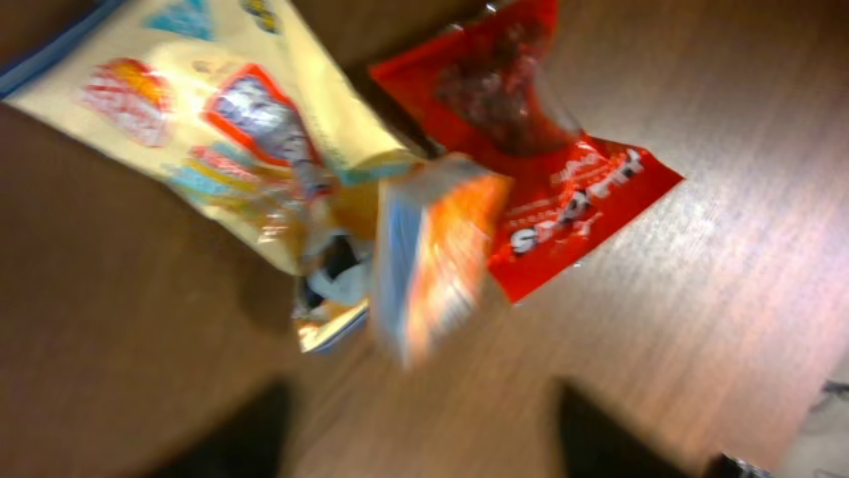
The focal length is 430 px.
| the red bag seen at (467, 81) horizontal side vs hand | right |
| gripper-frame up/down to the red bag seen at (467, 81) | 2.0 inches up |
